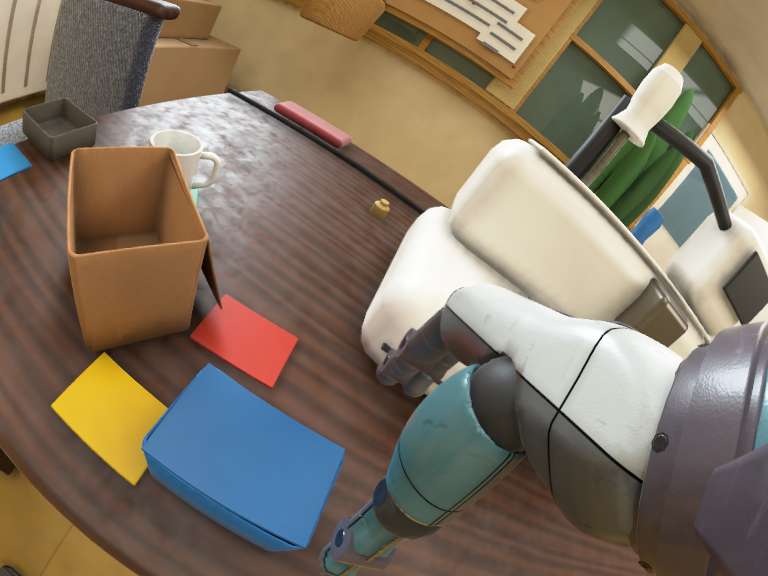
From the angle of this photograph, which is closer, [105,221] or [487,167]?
[105,221]

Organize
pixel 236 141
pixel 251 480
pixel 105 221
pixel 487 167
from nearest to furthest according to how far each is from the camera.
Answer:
pixel 251 480
pixel 105 221
pixel 487 167
pixel 236 141

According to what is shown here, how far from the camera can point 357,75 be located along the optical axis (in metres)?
2.331

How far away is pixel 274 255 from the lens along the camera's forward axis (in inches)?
18.83

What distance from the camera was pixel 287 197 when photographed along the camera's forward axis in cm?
60.1

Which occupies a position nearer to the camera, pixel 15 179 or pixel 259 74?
pixel 15 179

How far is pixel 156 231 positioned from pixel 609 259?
63.4 centimetres

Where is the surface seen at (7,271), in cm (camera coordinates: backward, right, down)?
(-21.1, -41.8, -1.8)

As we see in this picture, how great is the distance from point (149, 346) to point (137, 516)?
0.550 feet

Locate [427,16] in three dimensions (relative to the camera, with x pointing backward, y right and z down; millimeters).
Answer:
(-1777, 293, -1827)

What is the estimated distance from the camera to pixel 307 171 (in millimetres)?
716

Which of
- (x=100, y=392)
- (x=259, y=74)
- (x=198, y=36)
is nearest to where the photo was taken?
(x=100, y=392)

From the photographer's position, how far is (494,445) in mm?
85

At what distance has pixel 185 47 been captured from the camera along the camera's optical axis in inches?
54.15

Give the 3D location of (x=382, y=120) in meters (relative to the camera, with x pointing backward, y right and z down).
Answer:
(-2.489, -0.012, -1.330)

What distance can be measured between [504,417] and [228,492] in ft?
0.614

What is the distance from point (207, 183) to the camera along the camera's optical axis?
1.483 ft

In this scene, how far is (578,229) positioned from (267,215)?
48.1cm

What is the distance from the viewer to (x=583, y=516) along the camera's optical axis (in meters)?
0.056

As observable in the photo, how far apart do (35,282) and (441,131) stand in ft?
8.652

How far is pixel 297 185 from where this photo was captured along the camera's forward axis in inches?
25.61

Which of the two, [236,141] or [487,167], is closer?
[487,167]

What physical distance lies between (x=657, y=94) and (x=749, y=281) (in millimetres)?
368
